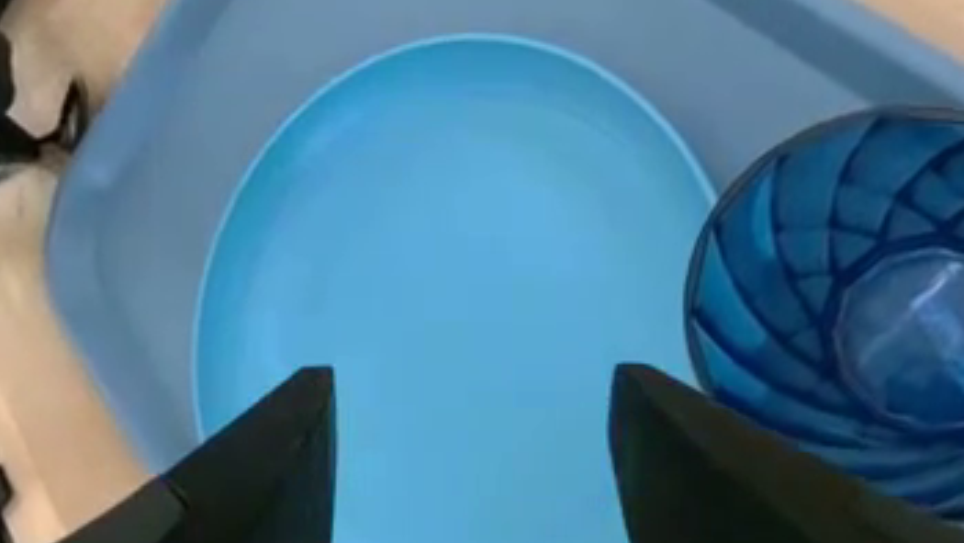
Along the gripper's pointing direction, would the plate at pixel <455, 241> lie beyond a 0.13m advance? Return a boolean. true
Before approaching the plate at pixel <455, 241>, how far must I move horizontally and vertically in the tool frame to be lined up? 0.020m right, 0.075m down
